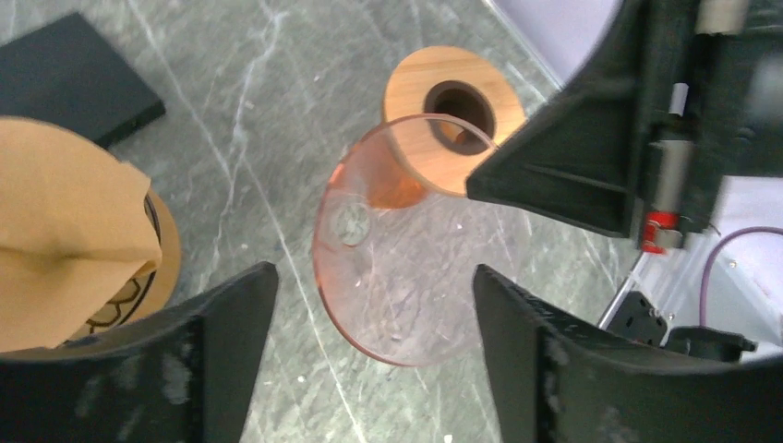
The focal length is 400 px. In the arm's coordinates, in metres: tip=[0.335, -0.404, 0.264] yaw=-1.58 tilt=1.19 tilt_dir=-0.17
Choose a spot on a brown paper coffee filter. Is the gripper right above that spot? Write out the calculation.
Brown paper coffee filter: at (79, 245)
Going straight down, the gripper lands at: (291, 308)
Gap right in the image ≈ -0.132 m
Gap up in the image ≈ 0.023 m
Image right, in the arm's axes = (cos(yaw), sin(yaw)) = (cos(-1.58), sin(-1.58)) = (-0.009, -1.000)
Image up, in the arm's axes = (-sin(yaw), cos(yaw)) = (1.000, -0.009)
Move = gap right × image right + gap up × image up = -0.132 × (-0.009, -1.000) + 0.023 × (1.000, -0.009) = (0.024, 0.132) m
Goal = tip + move = (0.335, -0.404) + (0.024, 0.132) = (0.359, -0.272) m
Length of the move = √(0.024² + 0.132²) = 0.134 m
Lined up (within 0.02 m)? 0.134 ≥ 0.02, so no
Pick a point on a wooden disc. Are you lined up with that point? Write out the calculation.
Wooden disc: at (444, 80)
Going straight down, the gripper lands at: (291, 308)
Gap right in the image ≈ 0.083 m
Gap up in the image ≈ 0.165 m
Image right, in the arm's axes = (cos(yaw), sin(yaw)) = (cos(-1.58), sin(-1.58)) = (-0.009, -1.000)
Image up, in the arm's axes = (-sin(yaw), cos(yaw)) = (1.000, -0.009)
Move = gap right × image right + gap up × image up = 0.083 × (-0.009, -1.000) + 0.165 × (1.000, -0.009) = (0.164, -0.084) m
Goal = tip + move = (0.335, -0.404) + (0.164, -0.084) = (0.499, -0.488) m
Length of the move = √(0.164² + (-0.084)²) = 0.184 m
Lined up (within 0.02 m)? 0.184 ≥ 0.02, so no
